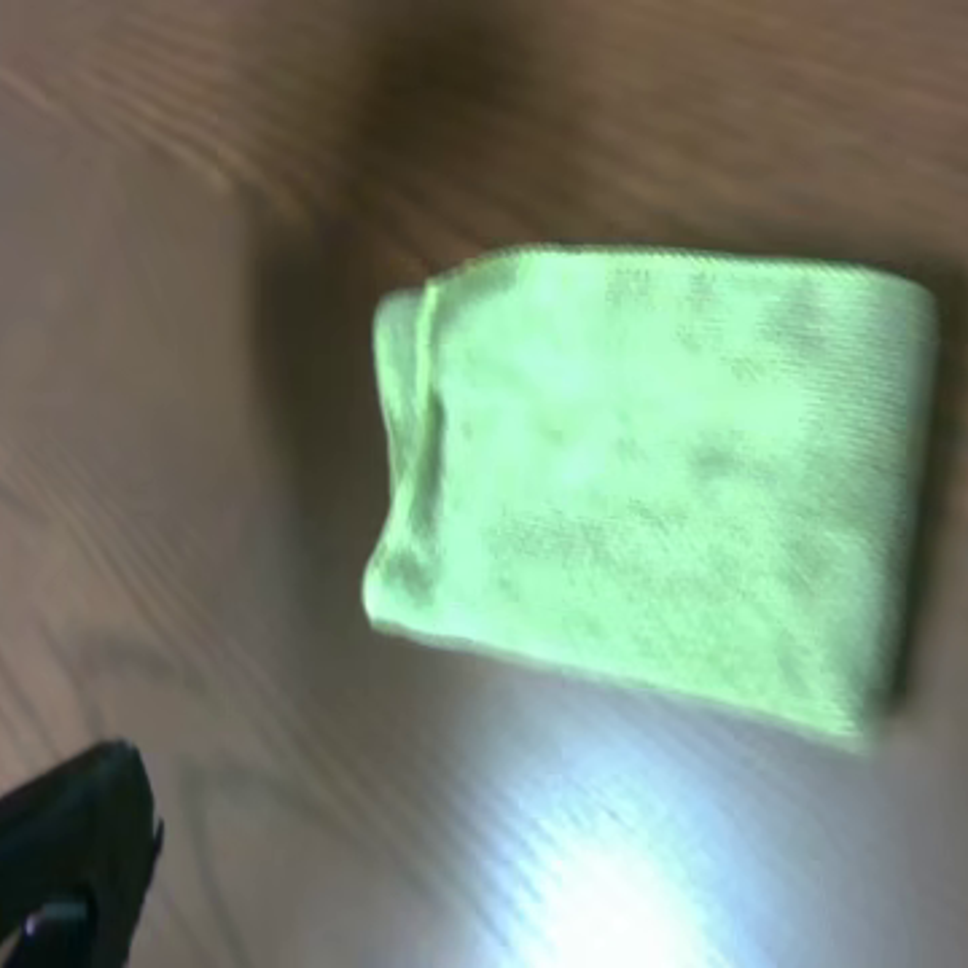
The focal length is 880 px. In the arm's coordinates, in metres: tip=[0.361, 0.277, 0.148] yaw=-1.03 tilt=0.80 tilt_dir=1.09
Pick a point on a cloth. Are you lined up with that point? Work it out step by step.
Cloth: at (654, 404)
Going straight down, the gripper lands at: (837, 738)
Offset right in the picture ≈ -0.032 m
Offset up in the picture ≈ 0.083 m
Picture right, in the arm's axes = (cos(yaw), sin(yaw)) = (cos(-1.03), sin(-1.03)) = (0.515, -0.857)
Picture up, in the arm's axes = (-sin(yaw), cos(yaw)) = (0.857, 0.515)
Move = offset right * picture right + offset up * picture up = -0.032 * (0.515, -0.857) + 0.083 * (0.857, 0.515) = (0.055, 0.070) m
Target = tip + move = (0.361, 0.277) + (0.055, 0.070) = (0.416, 0.347) m
Distance to move = sqrt(0.055^2 + 0.070^2) = 0.089 m
Lined up (within 0.02 m)? 0.089 >= 0.02, so no
